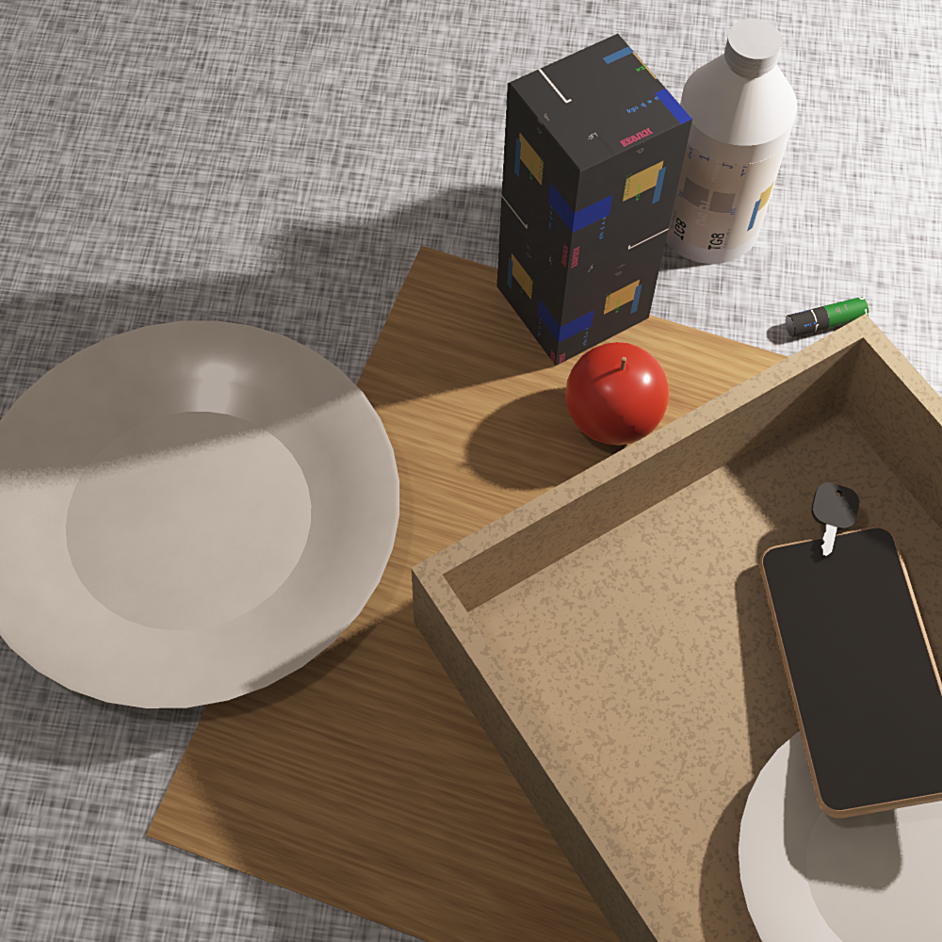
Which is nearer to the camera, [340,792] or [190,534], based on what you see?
[340,792]

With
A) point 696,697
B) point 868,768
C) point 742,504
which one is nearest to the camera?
point 868,768

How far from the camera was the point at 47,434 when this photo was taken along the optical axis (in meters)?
0.84

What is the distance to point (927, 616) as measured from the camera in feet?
2.66

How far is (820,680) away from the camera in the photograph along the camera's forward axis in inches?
30.21

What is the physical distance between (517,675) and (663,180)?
28.0cm

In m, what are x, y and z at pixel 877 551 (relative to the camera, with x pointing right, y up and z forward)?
(0.224, -0.044, 0.799)

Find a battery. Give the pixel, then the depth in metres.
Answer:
(825, 316), 0.894 metres

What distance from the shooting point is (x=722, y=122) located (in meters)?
0.82

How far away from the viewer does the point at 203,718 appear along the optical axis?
78.0cm

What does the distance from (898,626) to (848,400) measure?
0.15 m

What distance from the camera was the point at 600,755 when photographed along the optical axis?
30.35 inches

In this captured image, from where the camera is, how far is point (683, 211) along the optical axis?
0.90 m

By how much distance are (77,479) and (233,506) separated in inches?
3.66

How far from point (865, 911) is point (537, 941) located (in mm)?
166

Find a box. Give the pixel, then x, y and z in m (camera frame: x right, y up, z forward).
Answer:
[587, 195], at (0.060, 0.142, 0.748)

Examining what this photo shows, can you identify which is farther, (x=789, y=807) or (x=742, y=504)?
(x=742, y=504)

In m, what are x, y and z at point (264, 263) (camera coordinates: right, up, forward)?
(-0.132, 0.132, 0.923)

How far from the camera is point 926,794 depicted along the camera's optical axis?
28.51 inches
